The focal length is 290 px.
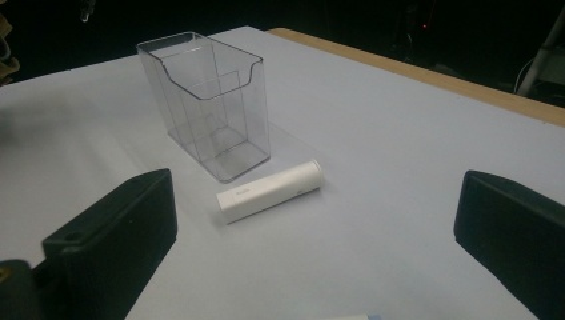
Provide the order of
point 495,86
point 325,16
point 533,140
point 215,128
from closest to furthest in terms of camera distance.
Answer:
point 215,128
point 533,140
point 325,16
point 495,86

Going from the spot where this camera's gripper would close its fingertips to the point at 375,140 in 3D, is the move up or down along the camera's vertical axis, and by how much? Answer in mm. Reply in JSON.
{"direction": "up", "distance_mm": 27}

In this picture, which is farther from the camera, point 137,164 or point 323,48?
point 323,48

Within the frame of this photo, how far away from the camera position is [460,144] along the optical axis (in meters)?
0.304

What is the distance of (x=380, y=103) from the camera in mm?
377

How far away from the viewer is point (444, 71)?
6.196 ft

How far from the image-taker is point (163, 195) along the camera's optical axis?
77mm

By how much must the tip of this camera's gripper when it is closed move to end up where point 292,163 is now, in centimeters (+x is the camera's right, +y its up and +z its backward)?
(0.1, 0.3, -17.7)

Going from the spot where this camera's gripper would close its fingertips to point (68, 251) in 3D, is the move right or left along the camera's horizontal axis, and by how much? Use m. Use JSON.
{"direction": "left", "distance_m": 0.046}

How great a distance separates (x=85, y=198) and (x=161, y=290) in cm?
13.1

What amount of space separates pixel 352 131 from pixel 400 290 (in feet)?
0.610

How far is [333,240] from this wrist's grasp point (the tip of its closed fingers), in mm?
122

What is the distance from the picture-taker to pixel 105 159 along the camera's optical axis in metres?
0.305

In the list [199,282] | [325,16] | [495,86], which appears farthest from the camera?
[495,86]

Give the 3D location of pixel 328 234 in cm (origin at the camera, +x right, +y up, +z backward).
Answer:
(3.5, -5.7, -22.2)

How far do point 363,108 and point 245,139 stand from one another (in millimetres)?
181

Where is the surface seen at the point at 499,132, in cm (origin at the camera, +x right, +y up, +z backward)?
(24.0, 3.0, -31.8)

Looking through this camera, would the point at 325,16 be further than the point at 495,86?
No

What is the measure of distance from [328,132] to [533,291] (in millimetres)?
269

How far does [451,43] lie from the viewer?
5.833 ft

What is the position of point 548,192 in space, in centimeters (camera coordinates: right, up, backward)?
(22.7, -2.8, -24.6)

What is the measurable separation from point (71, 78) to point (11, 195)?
288mm

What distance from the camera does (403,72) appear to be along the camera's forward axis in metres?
0.493

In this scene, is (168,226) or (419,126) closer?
(168,226)

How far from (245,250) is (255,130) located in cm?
10.5

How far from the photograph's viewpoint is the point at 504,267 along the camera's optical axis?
7.4cm

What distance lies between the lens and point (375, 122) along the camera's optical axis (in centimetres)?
34.4
